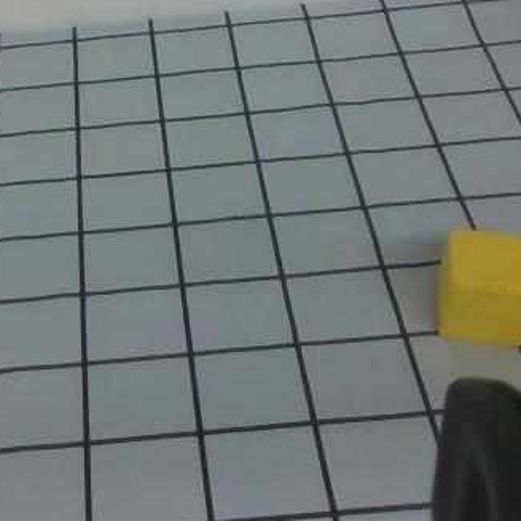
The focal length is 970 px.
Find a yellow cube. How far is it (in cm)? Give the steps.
Pixel: (489, 268)
Endpoints: (483, 341), (494, 232)
Size in pixels = sqrt((494 - 483)**2 + (341 - 232)**2) = 110 px
Actual size ~ 5.1 cm
Distance from the camera = focal length * actual size / size in pixels = 970 * 5.1 / 110 = 45.0 cm
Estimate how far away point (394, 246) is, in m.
0.505
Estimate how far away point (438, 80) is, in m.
0.604
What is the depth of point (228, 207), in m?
0.534
